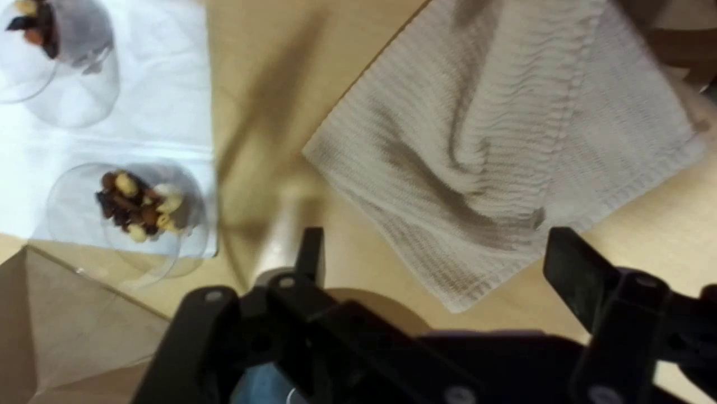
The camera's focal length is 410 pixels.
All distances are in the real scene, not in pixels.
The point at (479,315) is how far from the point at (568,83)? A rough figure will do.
19 centimeters.
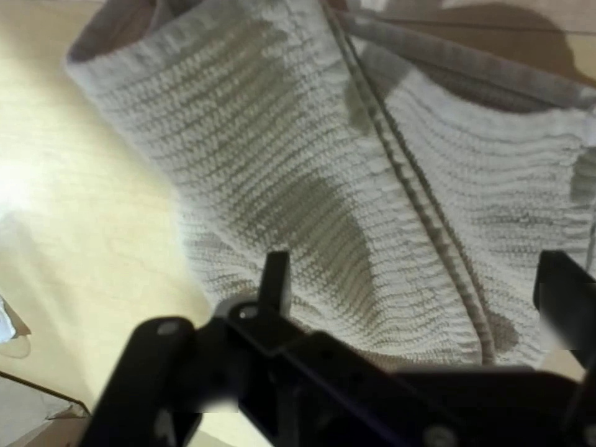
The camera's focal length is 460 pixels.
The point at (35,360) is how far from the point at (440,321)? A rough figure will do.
39 centimeters.
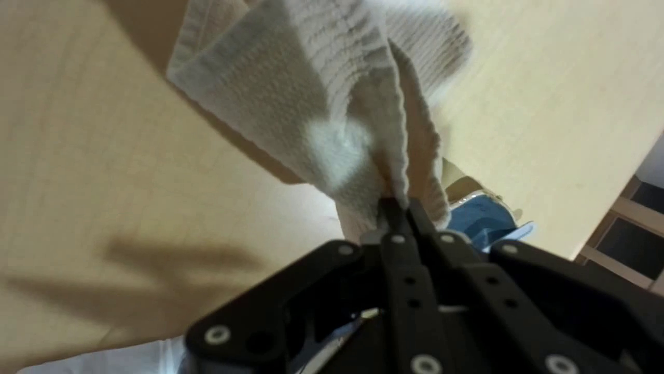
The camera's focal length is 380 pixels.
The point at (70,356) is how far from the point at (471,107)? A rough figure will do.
43 centimeters.
